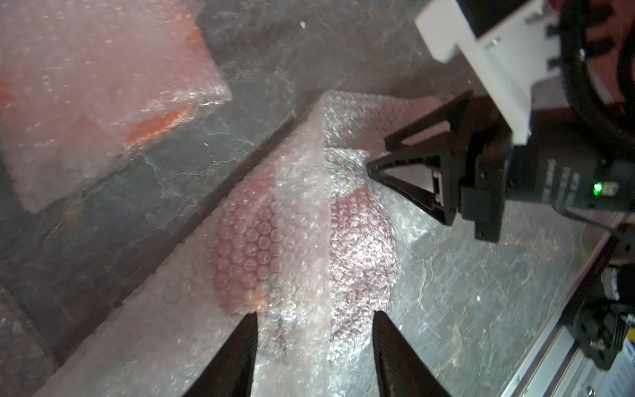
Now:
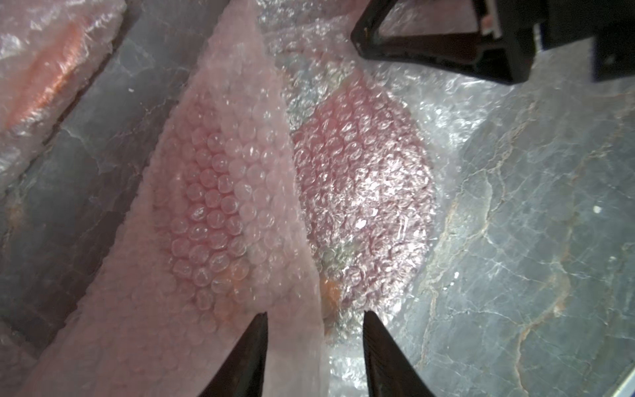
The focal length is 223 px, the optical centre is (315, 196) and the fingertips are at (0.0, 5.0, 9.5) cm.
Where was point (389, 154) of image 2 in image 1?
[375, 240]
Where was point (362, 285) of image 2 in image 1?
[348, 322]
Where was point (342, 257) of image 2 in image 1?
[339, 301]
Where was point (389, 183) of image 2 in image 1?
[372, 257]
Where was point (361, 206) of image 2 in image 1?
[354, 268]
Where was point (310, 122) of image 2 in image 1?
[332, 208]
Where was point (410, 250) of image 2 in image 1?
[380, 303]
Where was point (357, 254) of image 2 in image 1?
[347, 300]
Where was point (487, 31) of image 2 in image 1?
[438, 200]
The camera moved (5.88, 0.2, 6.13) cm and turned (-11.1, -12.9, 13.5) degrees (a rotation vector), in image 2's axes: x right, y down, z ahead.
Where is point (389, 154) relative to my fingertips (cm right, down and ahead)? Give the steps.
Match in image 1: (375, 240)
Lens distortion: small
With the camera's turn undone = (375, 240) rotated by (11.1, 12.9, -13.5) degrees = (436, 176)
Parallax in x = 436 - 389 = 47 px
Pixels from centre = 436 - 315 = 121 px
Depth = (focal length * move right - pixels from centre * move ahead) / parallax = (223 * 5.88 - 121 * 6.13) / 47 = (1311.24 - 741.73) / 47 = 569.51 / 47 = 12.1 cm
Right of the camera = (x - centre x) * depth / focal length = (389 - 315) * 12.1 / 223 = 4.0 cm
Down from the camera = (y - centre y) * depth / focal length = (154 - 196) * 12.1 / 223 = -2.3 cm
Offset = (right, down, depth) - fingertips = (4.0, -2.3, 12.1) - (0.0, 5.0, 9.5) = (4.0, -7.3, 2.6) cm
If I closed now, would that point be between the fingertips? no
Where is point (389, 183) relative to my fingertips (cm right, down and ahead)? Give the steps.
Match in image 1: (372, 257)
Lens distortion: small
With the camera's turn undone = (372, 257) rotated by (11.1, 12.9, -13.5) degrees = (436, 194)
Parallax in x = 436 - 389 = 47 px
Pixels from centre = 436 - 315 = 121 px
Depth = (focal length * move right - pixels from centre * move ahead) / parallax = (223 * 5.88 - 121 * 6.13) / 47 = (1311.24 - 741.73) / 47 = 569.51 / 47 = 12.1 cm
Right of the camera = (x - centre x) * depth / focal length = (389 - 315) * 12.1 / 223 = 4.0 cm
Down from the camera = (y - centre y) * depth / focal length = (183 - 196) * 12.1 / 223 = -0.7 cm
Offset = (right, down, depth) - fingertips = (4.0, -0.7, 12.1) - (0.0, 5.0, 9.5) = (4.0, -5.7, 2.6) cm
If I closed now, would that point be between the fingertips? no
